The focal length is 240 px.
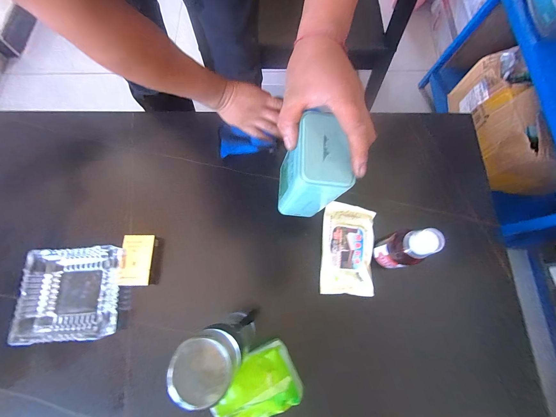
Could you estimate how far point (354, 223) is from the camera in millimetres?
440

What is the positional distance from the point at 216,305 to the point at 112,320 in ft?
1.135

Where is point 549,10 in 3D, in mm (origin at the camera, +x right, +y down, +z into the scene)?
(720, -525, 638)

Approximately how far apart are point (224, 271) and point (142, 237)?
0.368 meters

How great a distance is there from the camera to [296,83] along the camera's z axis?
25.7cm

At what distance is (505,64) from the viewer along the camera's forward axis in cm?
76.6

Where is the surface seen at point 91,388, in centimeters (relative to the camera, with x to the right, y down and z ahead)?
(-31.4, 30.2, 40.3)

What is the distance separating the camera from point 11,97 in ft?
3.702

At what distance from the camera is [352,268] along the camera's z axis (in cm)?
42.3

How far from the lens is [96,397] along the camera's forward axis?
1.305 feet

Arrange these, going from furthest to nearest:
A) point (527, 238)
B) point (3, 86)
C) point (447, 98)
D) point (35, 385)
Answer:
point (3, 86), point (447, 98), point (527, 238), point (35, 385)

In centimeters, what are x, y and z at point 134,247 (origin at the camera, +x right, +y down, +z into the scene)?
(-25.9, 7.1, 43.3)

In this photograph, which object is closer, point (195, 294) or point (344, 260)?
point (344, 260)

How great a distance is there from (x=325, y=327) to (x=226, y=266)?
13.79 inches

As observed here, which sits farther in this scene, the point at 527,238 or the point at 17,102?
the point at 17,102

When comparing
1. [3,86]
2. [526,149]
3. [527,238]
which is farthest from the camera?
[3,86]

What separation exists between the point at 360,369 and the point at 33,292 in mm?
694

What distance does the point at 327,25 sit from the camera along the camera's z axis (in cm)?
25.1

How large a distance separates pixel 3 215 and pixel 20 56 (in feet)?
3.980

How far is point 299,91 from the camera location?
0.256 meters

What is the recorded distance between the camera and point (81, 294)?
1.423ft

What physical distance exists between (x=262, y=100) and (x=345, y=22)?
0.808ft

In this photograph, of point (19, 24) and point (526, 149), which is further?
point (19, 24)
